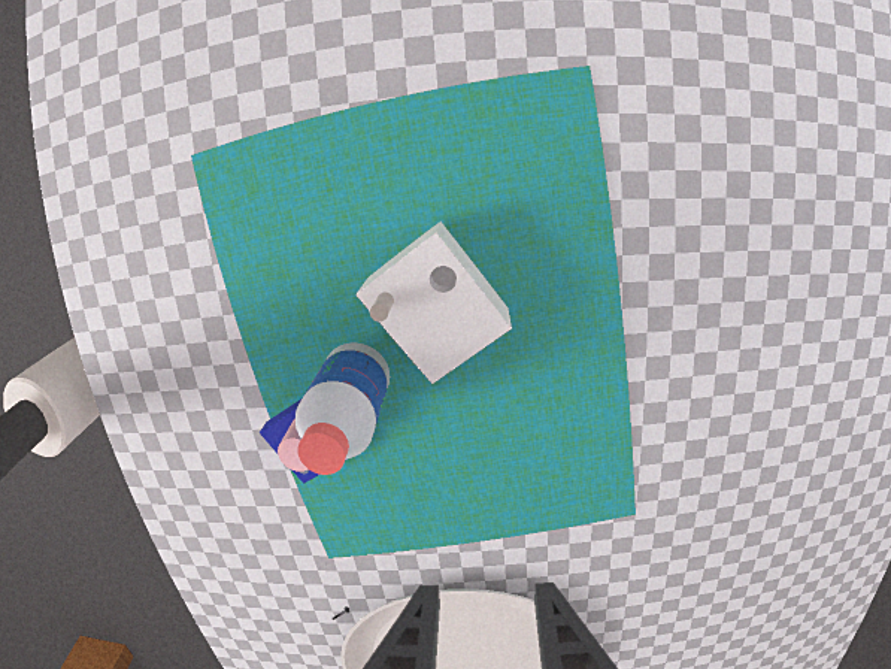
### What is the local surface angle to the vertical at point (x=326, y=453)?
around 90 deg

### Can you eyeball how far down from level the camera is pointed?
around 69 deg

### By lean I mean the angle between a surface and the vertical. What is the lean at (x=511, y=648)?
around 90 deg

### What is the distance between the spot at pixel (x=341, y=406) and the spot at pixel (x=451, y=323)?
around 0.09 meters

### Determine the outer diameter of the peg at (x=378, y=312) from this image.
around 0.01 meters

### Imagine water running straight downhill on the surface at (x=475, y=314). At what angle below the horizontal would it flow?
around 0 deg

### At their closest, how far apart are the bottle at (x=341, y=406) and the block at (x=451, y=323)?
around 0.03 meters

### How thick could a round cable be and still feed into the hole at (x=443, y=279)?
around 0.02 meters

